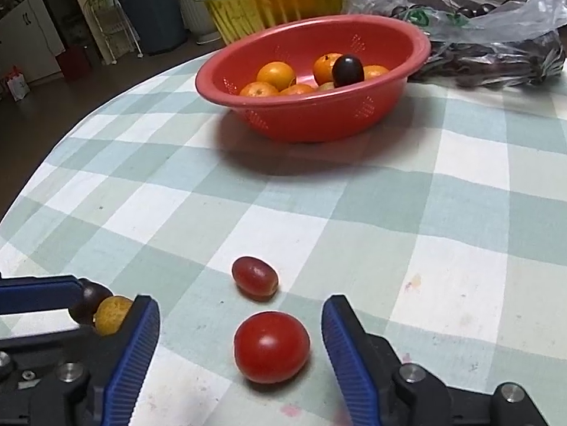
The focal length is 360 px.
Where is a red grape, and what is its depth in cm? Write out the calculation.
Position in the image: (253, 274)
Endpoints: (233, 264), (275, 291)
Apparent span = √((275 − 233)² + (291 − 264)²) = 50 px
True span ≈ 2.6 cm
Depth = focal length × true span ÷ apparent span = 360 × 2.6 ÷ 50 = 18.7 cm
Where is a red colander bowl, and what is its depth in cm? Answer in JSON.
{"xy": [321, 116], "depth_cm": 22.9}
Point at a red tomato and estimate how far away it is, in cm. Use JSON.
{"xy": [272, 343], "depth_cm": 13.6}
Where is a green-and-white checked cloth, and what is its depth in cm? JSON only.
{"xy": [528, 236], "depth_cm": 15.3}
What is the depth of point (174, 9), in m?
2.31
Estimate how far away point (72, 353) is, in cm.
13.7
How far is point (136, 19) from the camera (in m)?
2.37
